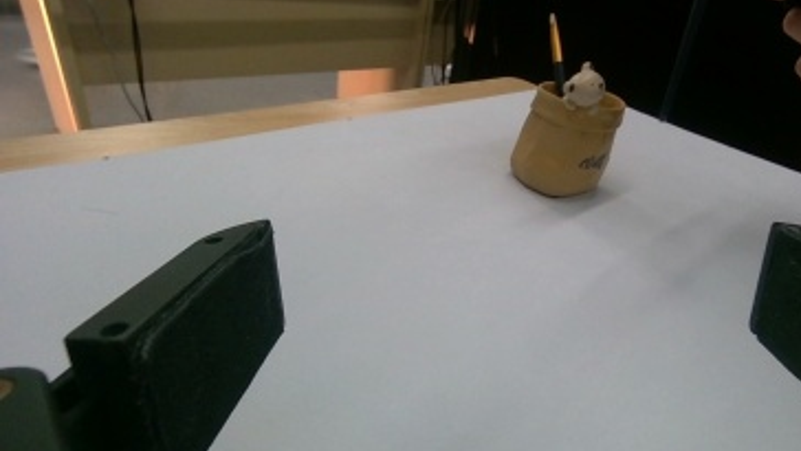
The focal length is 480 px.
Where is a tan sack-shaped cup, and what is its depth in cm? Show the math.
Pixel: (568, 135)
Opposite edges: (545, 195), (578, 108)
Apparent size = sqrt((578 - 545)**2 + (195 - 108)**2) = 93 px
Real size ~ 7.2 cm
Distance = focal length * real size / apparent size = 480 * 7.2 / 93 = 37.2 cm
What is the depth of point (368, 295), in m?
0.255
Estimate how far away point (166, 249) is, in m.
0.257
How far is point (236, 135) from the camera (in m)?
0.428
